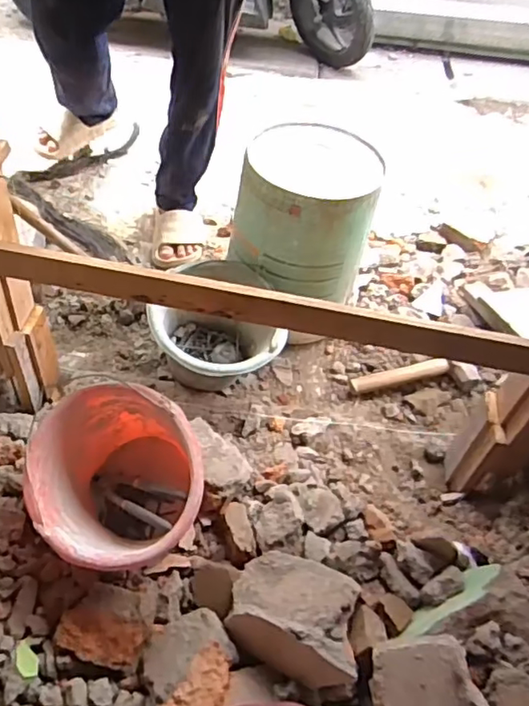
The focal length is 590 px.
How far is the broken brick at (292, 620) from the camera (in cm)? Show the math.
Opposite edges: (309, 559), (310, 689)
True size ~ 17.2 cm
Size in pixels = sqrt((310 - 309)**2 + (689 - 559)**2) = 130 px
Depth = focal length * true size / size in pixels = 590 * 17.2 / 130 = 78.1 cm
